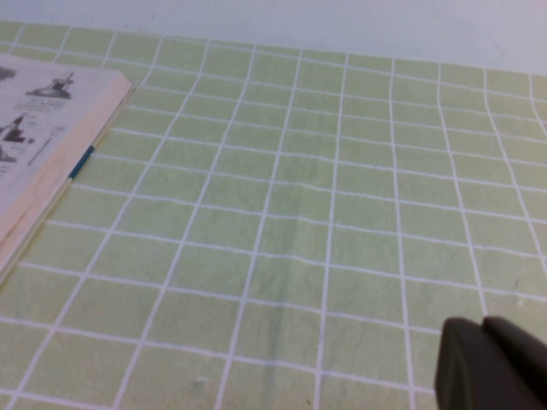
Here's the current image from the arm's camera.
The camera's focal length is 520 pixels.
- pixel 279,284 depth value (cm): 30.8
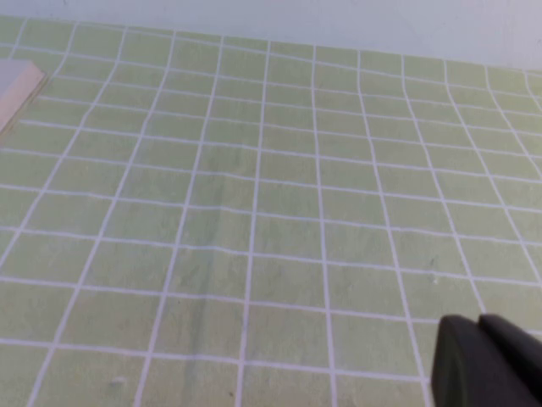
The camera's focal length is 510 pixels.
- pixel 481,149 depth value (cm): 44.6
